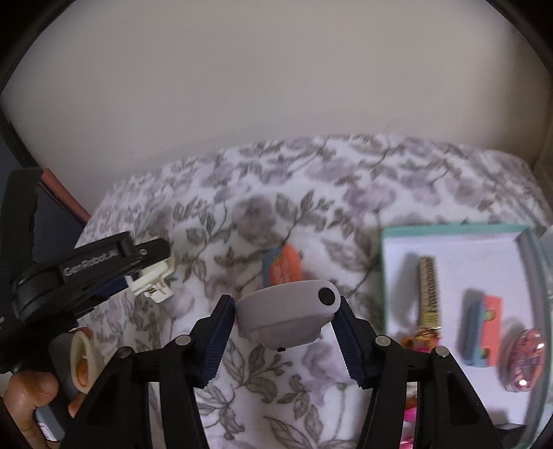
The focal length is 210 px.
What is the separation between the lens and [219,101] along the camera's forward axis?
339mm

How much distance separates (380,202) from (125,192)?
66.2 cm

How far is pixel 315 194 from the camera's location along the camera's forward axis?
273mm

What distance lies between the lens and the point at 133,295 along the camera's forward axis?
0.907 ft

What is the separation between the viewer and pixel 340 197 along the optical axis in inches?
10.22

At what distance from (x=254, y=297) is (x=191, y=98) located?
439mm

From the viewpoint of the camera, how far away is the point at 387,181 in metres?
0.251

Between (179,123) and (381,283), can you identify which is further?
(179,123)

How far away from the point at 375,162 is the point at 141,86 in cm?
52.1

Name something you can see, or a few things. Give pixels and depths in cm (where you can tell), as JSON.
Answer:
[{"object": "plain wall", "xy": [277, 86], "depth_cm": 29.8}, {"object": "gold comb clip", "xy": [429, 293], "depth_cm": 13.9}, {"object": "open teal box", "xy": [449, 234], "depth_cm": 17.5}, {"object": "pink glittery disc", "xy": [525, 359]}]

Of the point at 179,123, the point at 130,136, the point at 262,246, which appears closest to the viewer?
the point at 262,246

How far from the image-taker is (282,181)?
30.5 cm

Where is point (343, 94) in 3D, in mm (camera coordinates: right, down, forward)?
(106, -250, 283)

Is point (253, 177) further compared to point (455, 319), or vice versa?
point (253, 177)

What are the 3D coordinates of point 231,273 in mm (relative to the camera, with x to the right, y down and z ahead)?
(-59, 35, 249)

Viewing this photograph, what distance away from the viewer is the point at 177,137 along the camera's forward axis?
16.97 inches

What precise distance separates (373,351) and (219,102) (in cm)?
44.9

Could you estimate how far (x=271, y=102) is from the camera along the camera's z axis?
326mm
